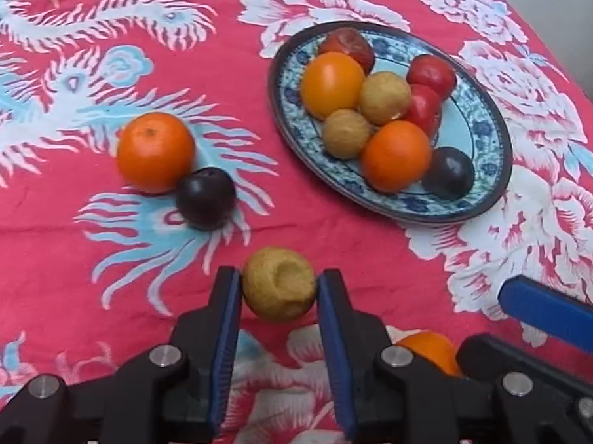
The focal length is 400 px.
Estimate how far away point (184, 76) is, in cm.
21.7
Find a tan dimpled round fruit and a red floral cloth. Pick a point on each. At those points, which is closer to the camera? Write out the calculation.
Tan dimpled round fruit: pixel (279, 284), depth ~ 11.4 cm
Red floral cloth: pixel (43, 253), depth ~ 14.8 cm
Depths: 11.4 < 14.8
Answer: tan dimpled round fruit
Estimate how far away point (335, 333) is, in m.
0.09
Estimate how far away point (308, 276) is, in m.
0.12
